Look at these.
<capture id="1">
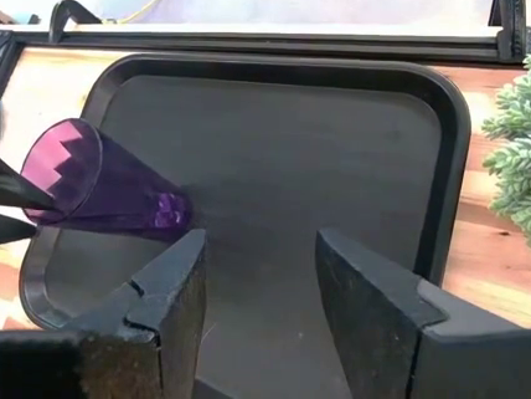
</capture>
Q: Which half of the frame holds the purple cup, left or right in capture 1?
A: Left
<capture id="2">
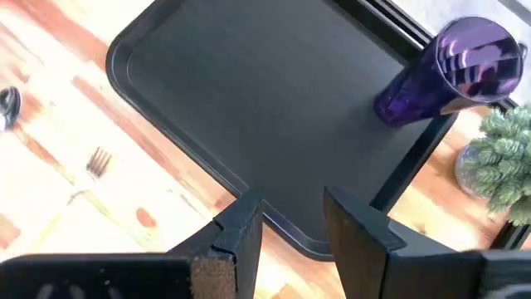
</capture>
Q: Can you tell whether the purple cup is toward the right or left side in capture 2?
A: Right
